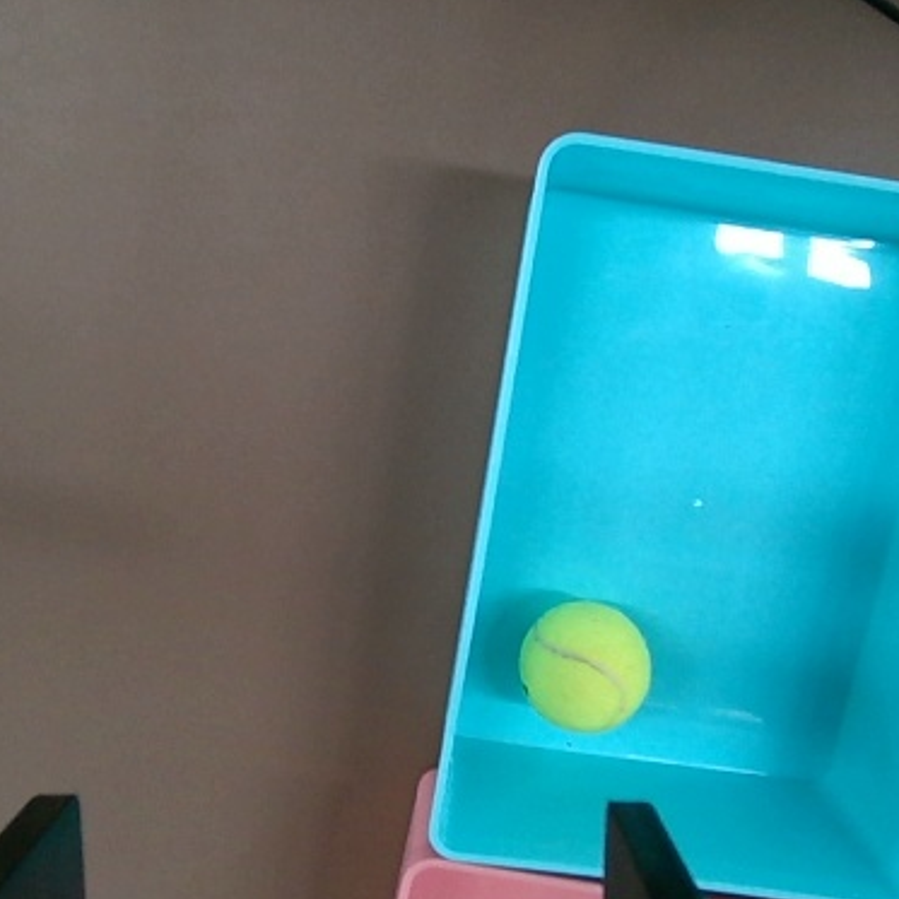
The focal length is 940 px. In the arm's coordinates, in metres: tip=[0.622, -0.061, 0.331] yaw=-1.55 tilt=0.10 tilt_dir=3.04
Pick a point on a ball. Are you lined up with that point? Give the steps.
Ball: at (584, 664)
Spot straight below the gripper: (393, 468)
Error right in the picture ≈ 0.092 m
Error up in the picture ≈ -0.087 m
Picture right, in the arm's axes = (cos(yaw), sin(yaw)) = (cos(-1.55), sin(-1.55)) = (0.021, -1.000)
Picture up, in the arm's axes = (-sin(yaw), cos(yaw)) = (1.000, 0.021)
Move = error right · picture right + error up · picture up = 0.092 · (0.021, -1.000) + (-0.087) · (1.000, 0.021) = (-0.085, -0.094) m
Target = tip + move = (0.622, -0.061) + (-0.085, -0.094) = (0.537, -0.155) m
Distance to move = √((-0.085)² + (-0.094)²) = 0.127 m
Lined up (within 0.02 m)? 0.127 ≥ 0.02, so no
